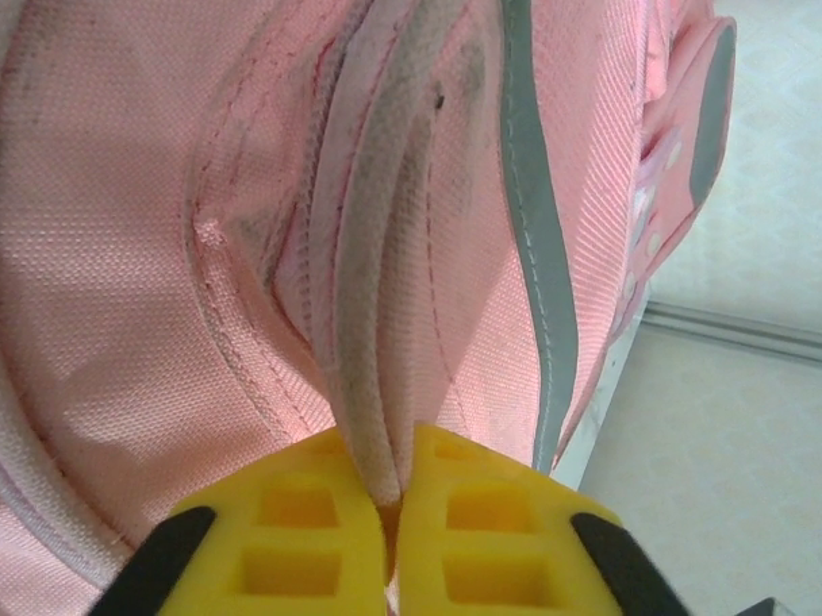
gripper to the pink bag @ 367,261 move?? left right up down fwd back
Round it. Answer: left: 0.00 metres / up: 0.04 metres / back: 0.01 metres
